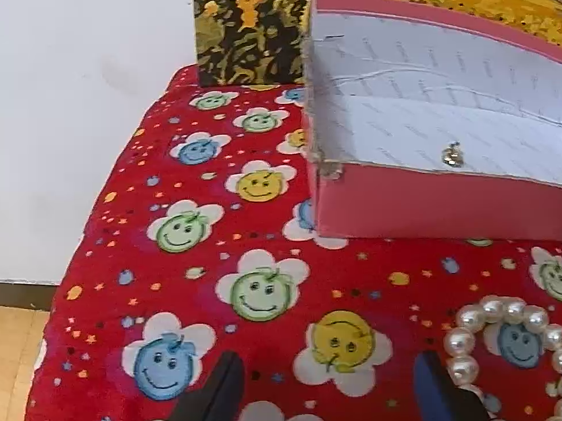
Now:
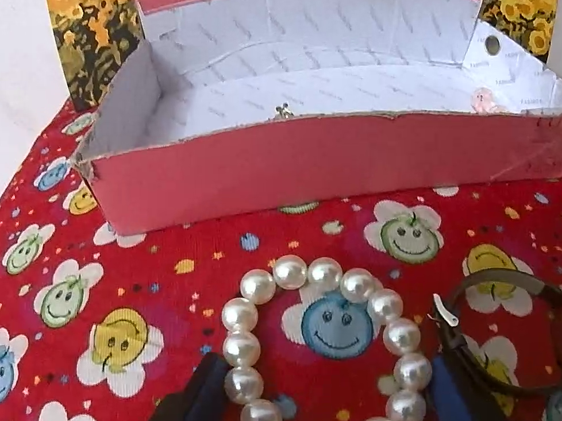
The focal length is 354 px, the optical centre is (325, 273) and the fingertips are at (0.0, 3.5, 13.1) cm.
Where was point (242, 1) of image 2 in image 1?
[410, 28]
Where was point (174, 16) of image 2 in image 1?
[344, 23]
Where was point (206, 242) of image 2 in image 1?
[412, 259]
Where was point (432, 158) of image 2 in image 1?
out of view
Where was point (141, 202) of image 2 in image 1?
[362, 211]
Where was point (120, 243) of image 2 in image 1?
[320, 243]
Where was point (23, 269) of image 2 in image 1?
[187, 249]
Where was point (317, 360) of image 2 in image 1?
[509, 367]
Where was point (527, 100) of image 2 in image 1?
out of view
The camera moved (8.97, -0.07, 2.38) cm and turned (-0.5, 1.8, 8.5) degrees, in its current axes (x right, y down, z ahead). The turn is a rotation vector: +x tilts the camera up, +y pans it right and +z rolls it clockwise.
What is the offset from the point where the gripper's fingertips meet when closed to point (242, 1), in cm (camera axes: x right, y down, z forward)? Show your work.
In image 1: (410, 28)
Lens distortion: too large to triangulate
Depth ~ 19.5 cm
Right of the camera ~ -6.0 cm
Down from the camera ~ -19.7 cm
From the fingertips = (right, down, depth) - fingertips = (-6.0, -19.7, 19.5) - (0.0, 3.5, 13.1) = (-6.0, -23.2, 6.4) cm
If I closed now, would that point be between the fingertips? no
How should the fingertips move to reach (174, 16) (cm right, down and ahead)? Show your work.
In image 1: (344, 23)
Lens distortion: too large to triangulate
Depth ~ 18.9 cm
Right of the camera ~ -11.0 cm
Down from the camera ~ -18.6 cm
From the fingertips = (right, down, depth) - fingertips = (-11.0, -18.6, 18.9) - (0.0, 3.5, 13.1) = (-11.0, -22.1, 5.8) cm
If I closed now, would that point be between the fingertips? no
